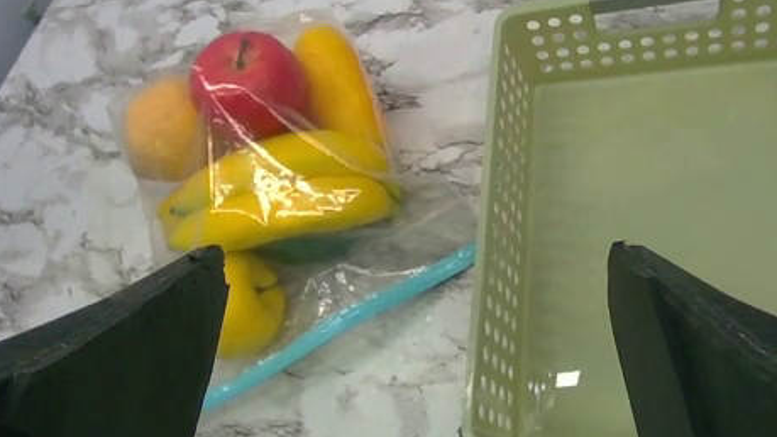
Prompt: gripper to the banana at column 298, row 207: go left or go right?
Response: Left.

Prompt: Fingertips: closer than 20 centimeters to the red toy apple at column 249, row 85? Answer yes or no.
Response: No.

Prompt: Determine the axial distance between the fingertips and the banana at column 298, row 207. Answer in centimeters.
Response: About 18.1 centimeters.

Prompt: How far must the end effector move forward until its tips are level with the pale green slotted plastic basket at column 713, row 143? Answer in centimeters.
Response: About 22.4 centimeters.

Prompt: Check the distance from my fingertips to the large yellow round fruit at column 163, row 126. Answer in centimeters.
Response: About 37.2 centimeters.

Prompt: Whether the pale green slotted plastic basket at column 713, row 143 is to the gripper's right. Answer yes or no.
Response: Yes.

